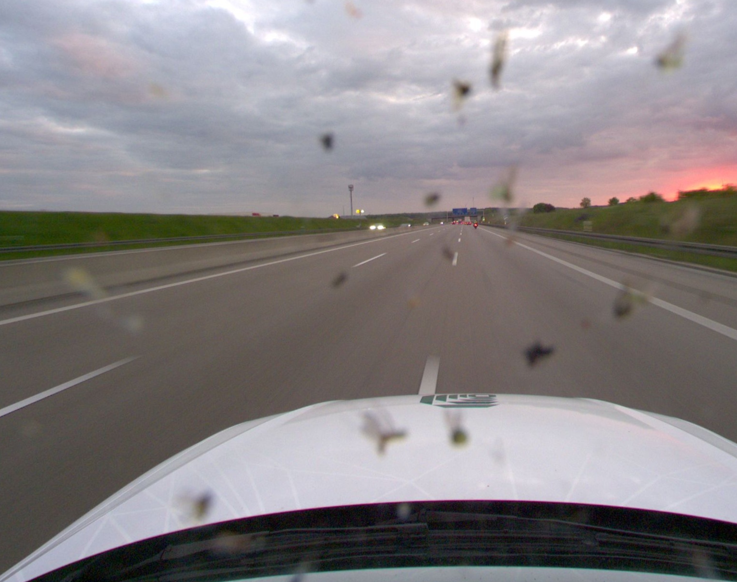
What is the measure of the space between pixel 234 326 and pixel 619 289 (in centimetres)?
726

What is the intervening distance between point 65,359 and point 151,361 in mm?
990

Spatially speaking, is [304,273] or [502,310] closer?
[502,310]

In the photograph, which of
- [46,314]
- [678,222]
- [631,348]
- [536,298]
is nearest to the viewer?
[631,348]

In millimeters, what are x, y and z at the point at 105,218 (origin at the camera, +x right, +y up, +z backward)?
(-23885, 7064, -48119)

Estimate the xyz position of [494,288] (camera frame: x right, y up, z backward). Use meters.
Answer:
(2.76, 0.05, -9.83)

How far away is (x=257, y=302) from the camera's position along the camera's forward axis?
946 centimetres

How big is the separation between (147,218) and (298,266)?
42398 millimetres

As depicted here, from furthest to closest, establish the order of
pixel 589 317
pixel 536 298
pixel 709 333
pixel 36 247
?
pixel 36 247 > pixel 536 298 > pixel 589 317 > pixel 709 333

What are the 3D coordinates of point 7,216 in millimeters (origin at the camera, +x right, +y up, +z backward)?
(-26008, 5873, -39351)

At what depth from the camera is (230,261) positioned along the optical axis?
60.7 ft

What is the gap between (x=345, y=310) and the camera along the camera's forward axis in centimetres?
823

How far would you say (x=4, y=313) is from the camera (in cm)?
967

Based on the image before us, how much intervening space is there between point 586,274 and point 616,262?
3589 mm

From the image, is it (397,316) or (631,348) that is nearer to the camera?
(631,348)

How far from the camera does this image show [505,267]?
13861 mm

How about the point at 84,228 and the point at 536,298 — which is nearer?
the point at 536,298

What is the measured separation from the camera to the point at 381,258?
61.4 feet

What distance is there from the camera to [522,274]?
12.0 meters

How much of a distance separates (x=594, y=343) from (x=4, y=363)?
6.62 meters

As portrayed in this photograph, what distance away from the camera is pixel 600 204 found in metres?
37.8

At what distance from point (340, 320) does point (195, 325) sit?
7.07 ft

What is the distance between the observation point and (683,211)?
20377 millimetres
